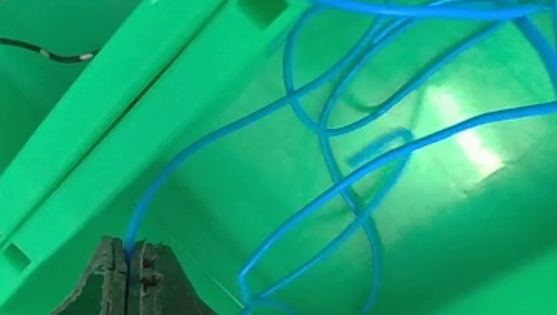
Q1. Distance of the point at (410,168) from the lens? In inches, please. Roughly is fine.
A1. 8 in

Q2. Estimate depth: the point at (19,168). In inches, please. Roughly is fine.
A2. 6 in

Q3. how about the point at (442,238), is it farther than 5 in from the camera
Reply YES or NO.
A3. YES

Q4. Is the point at (421,191) nearer to the point the photo was taken from than the point at (124,72)? Reply YES or NO.
A4. NO

Q5. How far into the scene is the point at (363,51), counting from the camera? In inches, please. Roughly is fine.
A5. 7 in

Q6. i need the depth for the point at (233,154)
In inches, please. Roughly is fine.
A6. 8 in

